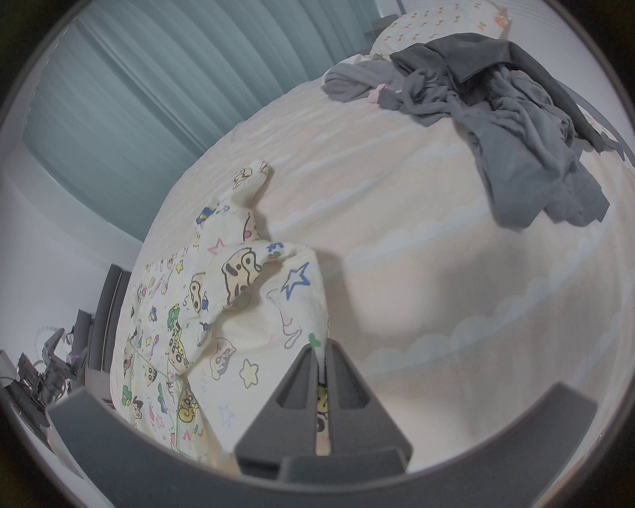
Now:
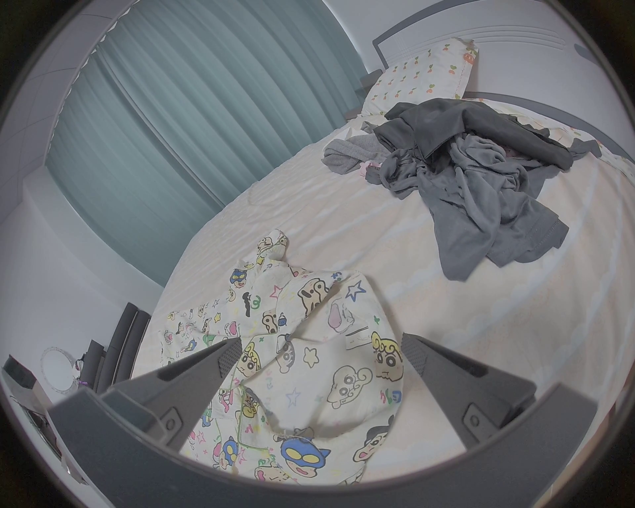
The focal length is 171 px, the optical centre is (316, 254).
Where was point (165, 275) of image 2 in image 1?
[144, 230]
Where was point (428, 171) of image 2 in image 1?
[461, 101]
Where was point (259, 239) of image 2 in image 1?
[237, 172]
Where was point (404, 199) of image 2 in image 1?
[431, 126]
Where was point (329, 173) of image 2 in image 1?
[329, 102]
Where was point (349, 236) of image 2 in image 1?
[357, 161]
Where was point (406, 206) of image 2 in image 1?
[435, 131]
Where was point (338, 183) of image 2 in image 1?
[341, 109]
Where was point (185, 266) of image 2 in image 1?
[163, 216]
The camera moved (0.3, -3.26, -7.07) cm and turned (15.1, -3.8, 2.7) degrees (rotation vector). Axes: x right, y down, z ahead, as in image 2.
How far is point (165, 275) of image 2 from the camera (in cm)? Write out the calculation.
Same point in image 1: (144, 230)
Lens distortion: too large to triangulate
Depth ≈ 181.3 cm
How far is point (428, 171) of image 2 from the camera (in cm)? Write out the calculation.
Same point in image 1: (461, 101)
Lens distortion: too large to triangulate
Depth ≈ 24.0 cm
